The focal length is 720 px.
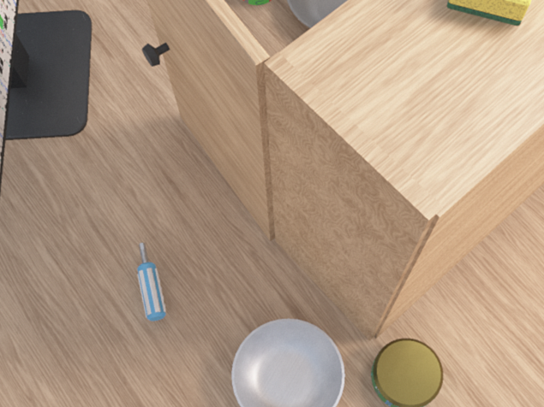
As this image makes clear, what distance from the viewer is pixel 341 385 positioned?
86.4 centimetres

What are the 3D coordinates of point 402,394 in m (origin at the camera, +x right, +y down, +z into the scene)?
(0.156, 0.229, 0.855)

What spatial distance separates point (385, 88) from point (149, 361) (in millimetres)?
517

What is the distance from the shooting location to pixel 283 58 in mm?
576

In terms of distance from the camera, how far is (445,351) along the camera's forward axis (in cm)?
90.8

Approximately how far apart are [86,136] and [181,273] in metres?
0.26

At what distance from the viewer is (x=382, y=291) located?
2.395 feet

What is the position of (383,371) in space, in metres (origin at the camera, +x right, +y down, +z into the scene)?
(0.135, 0.204, 0.866)

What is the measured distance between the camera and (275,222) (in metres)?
0.90

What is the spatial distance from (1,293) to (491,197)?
2.117 ft

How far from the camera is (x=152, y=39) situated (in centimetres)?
110.2

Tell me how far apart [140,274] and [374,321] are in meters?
0.31

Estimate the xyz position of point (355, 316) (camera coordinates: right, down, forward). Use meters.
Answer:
(0.104, 0.141, 0.890)

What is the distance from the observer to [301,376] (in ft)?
2.94

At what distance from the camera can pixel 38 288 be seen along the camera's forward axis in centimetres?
95.4

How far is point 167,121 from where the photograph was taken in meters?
1.05

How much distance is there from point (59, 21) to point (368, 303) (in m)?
0.66

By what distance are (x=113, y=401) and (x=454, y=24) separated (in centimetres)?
61.0
